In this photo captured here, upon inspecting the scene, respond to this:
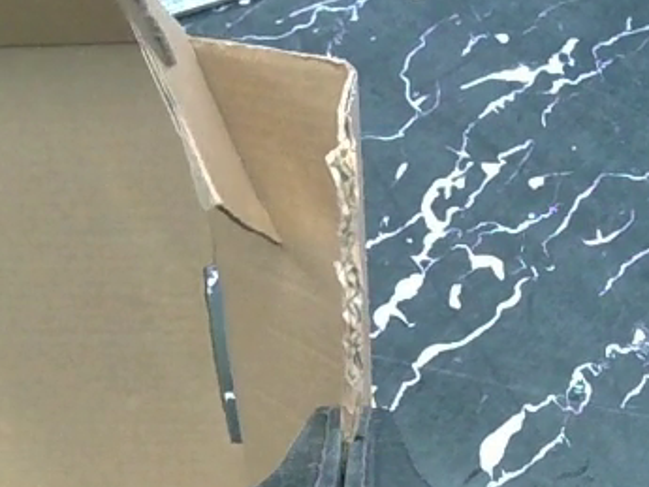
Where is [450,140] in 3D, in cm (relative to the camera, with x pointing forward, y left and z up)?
(37.5, -5.8, 4.6)

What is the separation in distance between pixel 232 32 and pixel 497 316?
21.0cm

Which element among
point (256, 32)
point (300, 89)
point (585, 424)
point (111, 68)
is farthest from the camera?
point (256, 32)

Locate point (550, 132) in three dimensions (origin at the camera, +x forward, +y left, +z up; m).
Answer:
(0.370, -0.103, 0.050)

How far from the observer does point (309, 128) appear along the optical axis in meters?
0.176

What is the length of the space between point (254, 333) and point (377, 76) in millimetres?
222

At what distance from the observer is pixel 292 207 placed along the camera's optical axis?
7.36 inches

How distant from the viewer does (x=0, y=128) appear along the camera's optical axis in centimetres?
22.0

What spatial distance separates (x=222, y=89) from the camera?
182 mm

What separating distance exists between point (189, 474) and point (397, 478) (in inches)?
5.71

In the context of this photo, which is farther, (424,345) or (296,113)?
(424,345)

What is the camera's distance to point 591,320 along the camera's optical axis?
31.3cm

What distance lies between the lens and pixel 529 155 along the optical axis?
364mm

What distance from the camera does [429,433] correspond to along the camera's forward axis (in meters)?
0.295

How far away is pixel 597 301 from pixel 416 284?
2.87 inches

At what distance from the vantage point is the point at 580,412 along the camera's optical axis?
0.958 ft

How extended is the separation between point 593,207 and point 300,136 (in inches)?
8.06

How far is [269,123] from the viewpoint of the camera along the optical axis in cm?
18.0

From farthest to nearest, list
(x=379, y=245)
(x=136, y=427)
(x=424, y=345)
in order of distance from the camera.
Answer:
(x=379, y=245)
(x=424, y=345)
(x=136, y=427)

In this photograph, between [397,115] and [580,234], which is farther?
[397,115]

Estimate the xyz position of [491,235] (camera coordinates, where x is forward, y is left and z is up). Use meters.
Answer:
(0.342, -0.071, 0.003)

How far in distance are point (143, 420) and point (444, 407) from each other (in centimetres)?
11.9

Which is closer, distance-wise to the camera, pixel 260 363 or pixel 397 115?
pixel 260 363
